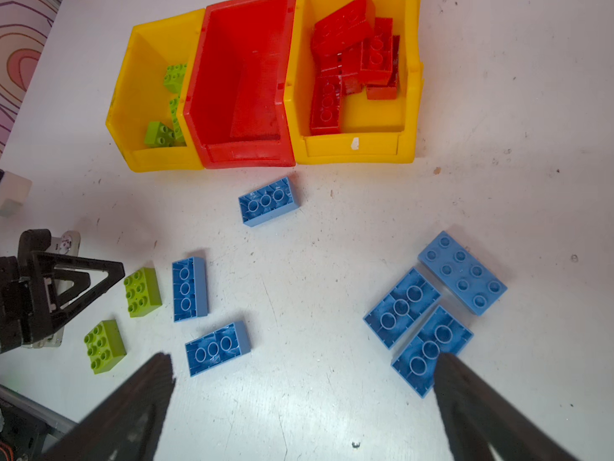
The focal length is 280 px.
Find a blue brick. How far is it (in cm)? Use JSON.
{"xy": [459, 270], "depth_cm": 24.1}
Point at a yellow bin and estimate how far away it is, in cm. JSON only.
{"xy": [375, 144], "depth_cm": 27.3}
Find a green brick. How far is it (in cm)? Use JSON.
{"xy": [104, 341], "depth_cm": 34.3}
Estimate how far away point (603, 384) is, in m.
0.210
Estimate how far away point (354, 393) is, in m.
0.261
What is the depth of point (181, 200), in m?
0.385
